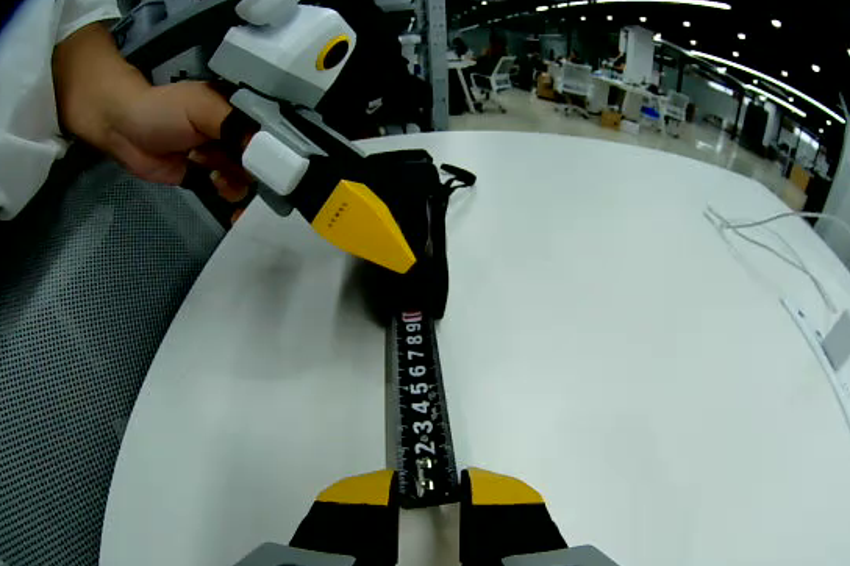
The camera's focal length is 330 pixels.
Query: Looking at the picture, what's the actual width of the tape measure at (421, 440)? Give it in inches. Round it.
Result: around 1 inch
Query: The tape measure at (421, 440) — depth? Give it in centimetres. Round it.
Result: around 12 centimetres
